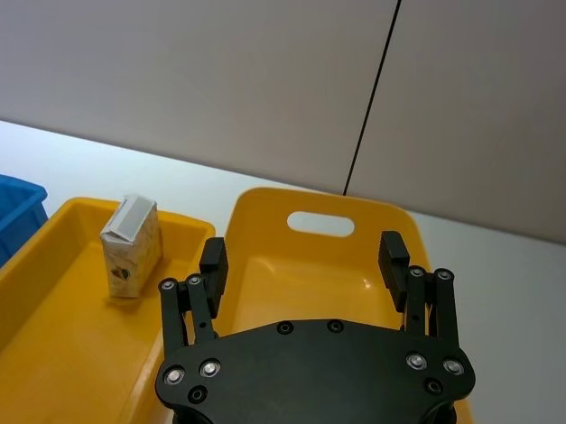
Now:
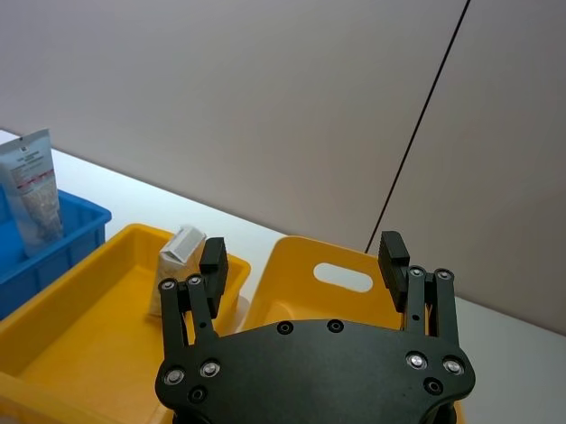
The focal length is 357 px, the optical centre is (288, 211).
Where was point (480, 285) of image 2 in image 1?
[469, 205]
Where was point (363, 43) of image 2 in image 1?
out of view
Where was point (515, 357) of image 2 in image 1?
[506, 277]
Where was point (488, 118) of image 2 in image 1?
[475, 13]
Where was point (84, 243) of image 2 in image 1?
[21, 227]
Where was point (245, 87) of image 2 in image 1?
[178, 7]
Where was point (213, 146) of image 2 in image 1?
[156, 88]
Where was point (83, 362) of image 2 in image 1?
[42, 364]
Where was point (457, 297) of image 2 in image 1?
[445, 220]
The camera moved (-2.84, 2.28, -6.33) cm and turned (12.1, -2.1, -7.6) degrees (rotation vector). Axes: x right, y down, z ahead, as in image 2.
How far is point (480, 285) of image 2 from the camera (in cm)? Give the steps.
Match in image 1: (469, 205)
Lens distortion: small
Corrected for the turn = (469, 205) rotated by (-12.1, 2.1, 7.6) degrees = (485, 308)
Parallax in y = 308 - 285 = 23 px
Pixels from centre = 308 - 211 = 97 px
Depth = (focal length * move down - pixels from centre * move ahead) / parallax = (357 * 2.28 - 97 * (-6.33)) / 23 = (813.96 - (-614.01)) / 23 = 1427.97 / 23 = 62.1 cm
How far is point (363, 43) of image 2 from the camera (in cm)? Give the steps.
Match in image 1: out of view, so can't triangulate
Depth ~ 50.7 cm
